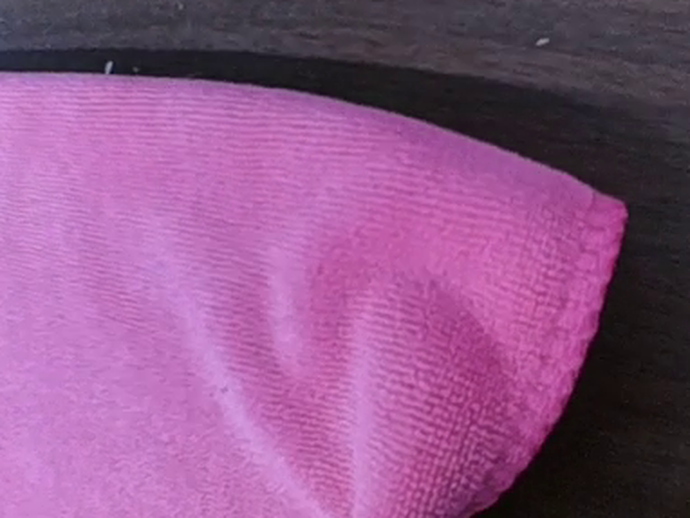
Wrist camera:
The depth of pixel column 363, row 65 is 11.0 centimeters.
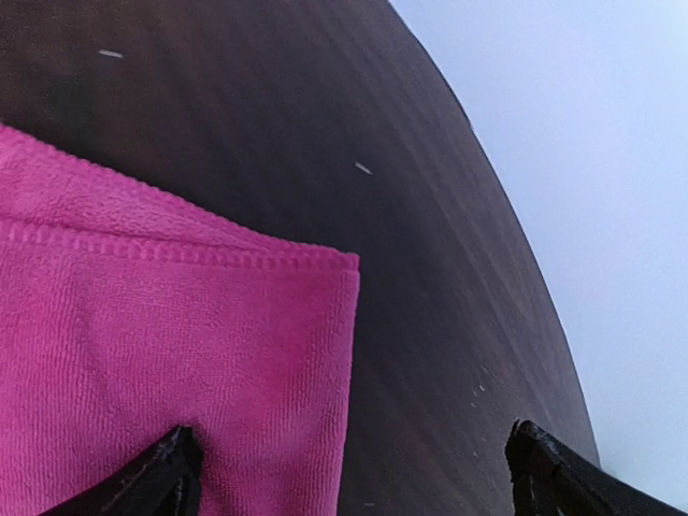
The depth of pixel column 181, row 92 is 11.8 centimeters.
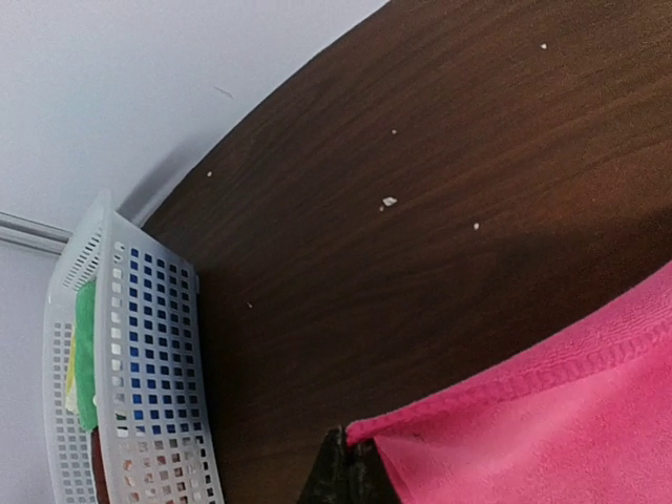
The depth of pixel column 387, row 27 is 23.7 centimeters.
